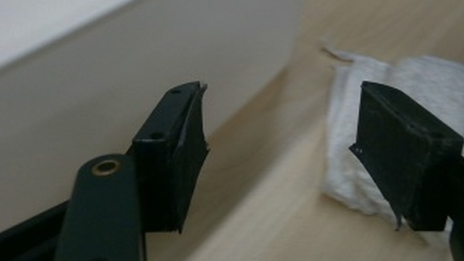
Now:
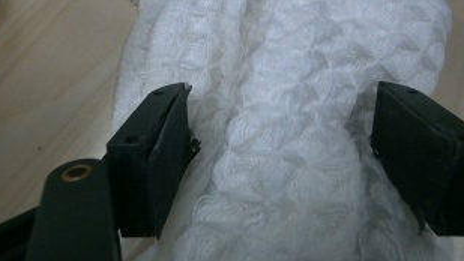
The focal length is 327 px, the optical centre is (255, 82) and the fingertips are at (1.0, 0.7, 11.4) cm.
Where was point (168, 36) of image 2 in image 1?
[352, 85]
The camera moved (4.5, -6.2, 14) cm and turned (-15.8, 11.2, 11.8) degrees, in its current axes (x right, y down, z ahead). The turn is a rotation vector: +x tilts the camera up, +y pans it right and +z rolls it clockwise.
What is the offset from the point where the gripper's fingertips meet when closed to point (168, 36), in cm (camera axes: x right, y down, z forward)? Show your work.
In image 1: (352, 85)
Lens distortion: small
Without the rotation = (352, 85) rotated by (15.8, -11.2, -11.8) degrees = (277, -19)
Shift in x = 277 - 168 = 109 px
Pixels from centre = 277 - 255 = 22 px
Depth = (focal length * move right - pixels from centre * move ahead) / shift = (327 * 4.5 - 22 * 14) / 109 = (1471.5 - 308) / 109 = 1163.5 / 109 = 10.7 cm
Right of the camera = (x - centre x) * depth / focal length = (168 - 255) * 10.7 / 327 = -2.8 cm
Down from the camera = (y - centre y) * depth / focal length = (36 - 82) * 10.7 / 327 = -1.5 cm
Offset = (right, down, depth) - fingertips = (-2.8, -1.5, 10.7) - (1.0, 0.7, 11.4) = (-3.8, -2.2, -0.7) cm
Is that point where the fingertips would close? no
